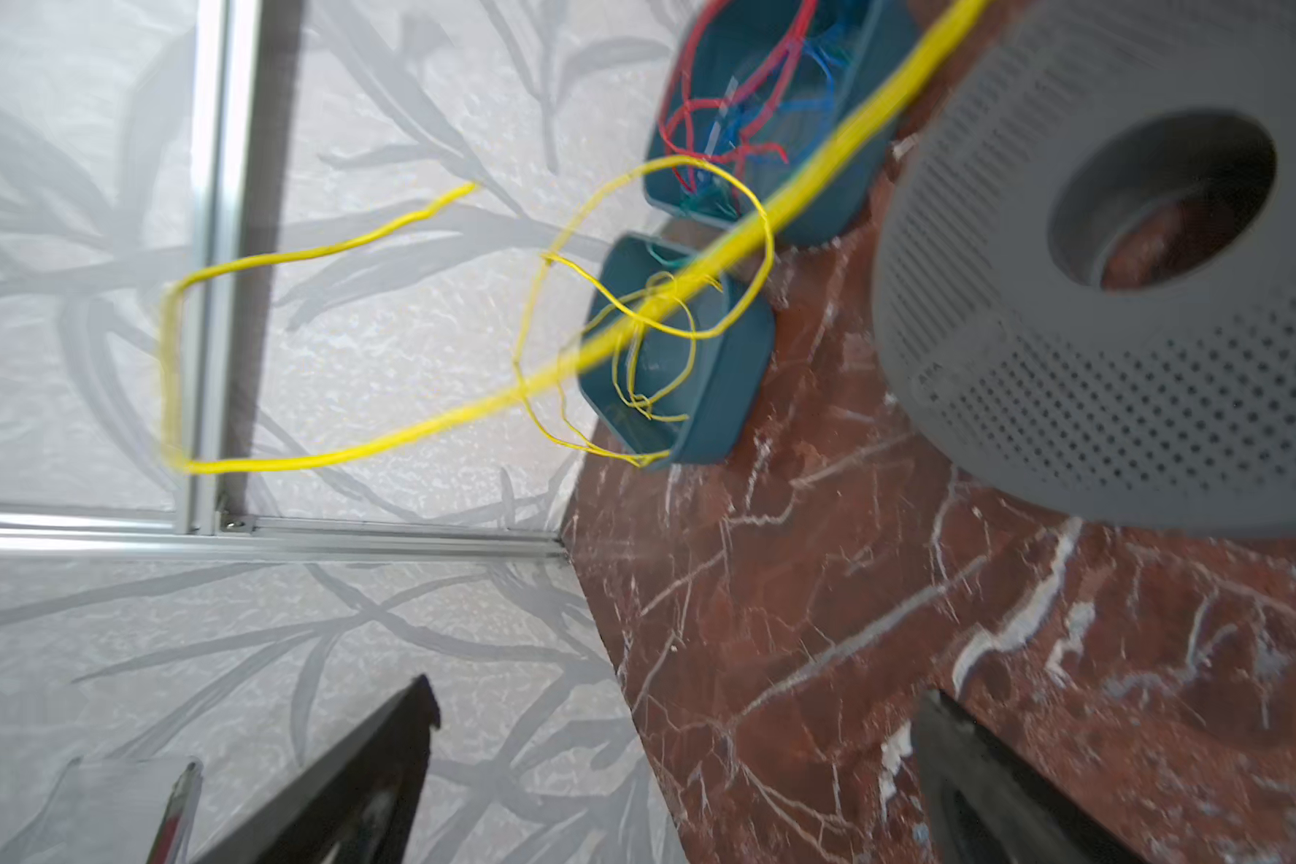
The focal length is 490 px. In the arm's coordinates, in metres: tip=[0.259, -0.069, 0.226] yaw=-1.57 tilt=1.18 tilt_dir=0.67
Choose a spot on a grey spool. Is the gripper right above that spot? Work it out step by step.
Grey spool: pixel (1172, 406)
Going straight down, the gripper lands at: (1087, 662)
Gap right in the image ≈ 0.060 m
Gap up in the image ≈ 0.073 m
Image right, in the arm's axes = (cos(yaw), sin(yaw)) = (cos(-1.57), sin(-1.57)) = (0.001, -1.000)
Image up, in the arm's axes = (-sin(yaw), cos(yaw)) = (1.000, 0.001)
Move = gap right · image right + gap up · image up = 0.060 · (0.001, -1.000) + 0.073 · (1.000, 0.001) = (0.073, -0.060) m
New position = tip + move = (0.259, -0.069) + (0.073, -0.060) = (0.332, -0.129) m
Distance to move = √(0.073² + (-0.060)²) = 0.094 m
Lined up (within 0.02 m)? 0.094 ≥ 0.02, so no
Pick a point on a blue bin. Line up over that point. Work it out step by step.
Blue bin: pixel (714, 396)
Going straight down, the gripper lands at: (1087, 662)
Gap right in the image ≈ -0.170 m
Gap up in the image ≈ 0.164 m
Image right, in the arm's axes = (cos(yaw), sin(yaw)) = (cos(-1.57), sin(-1.57)) = (0.001, -1.000)
Image up, in the arm's axes = (-sin(yaw), cos(yaw)) = (1.000, 0.001)
Move = gap right · image right + gap up · image up = -0.170 · (0.001, -1.000) + 0.164 · (1.000, 0.001) = (0.164, 0.170) m
New position = tip + move = (0.259, -0.069) + (0.164, 0.170) = (0.423, 0.101) m
Distance to move = √(0.164² + 0.170²) = 0.236 m
Lined up before moving (within 0.02 m)? 0.236 ≥ 0.02, so no
